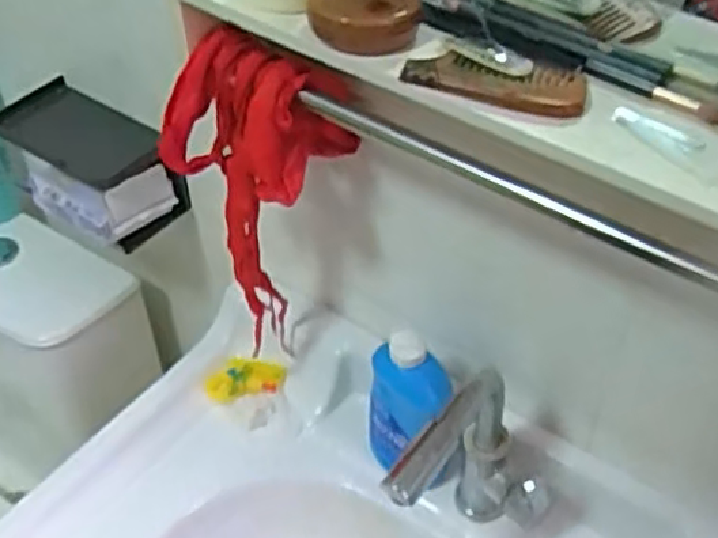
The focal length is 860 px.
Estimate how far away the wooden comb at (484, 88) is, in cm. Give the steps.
Edge pixels: (402, 66), (588, 102)
Real size ≈ 12.1 cm
Size in the image = sqrt((588 - 402)^2 + (102 - 66)^2) = 189 px
Depth = focal length * real size / size in the image = 860 * 12.1 / 189 = 55.1 cm
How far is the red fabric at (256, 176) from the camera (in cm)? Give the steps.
Edge pixels: (347, 91), (253, 330)
Real size ≈ 22.6 cm
Size in the image = sqrt((347 - 253)^2 + (330 - 91)^2) = 257 px
Depth = focal length * real size / size in the image = 860 * 22.6 / 257 = 75.6 cm
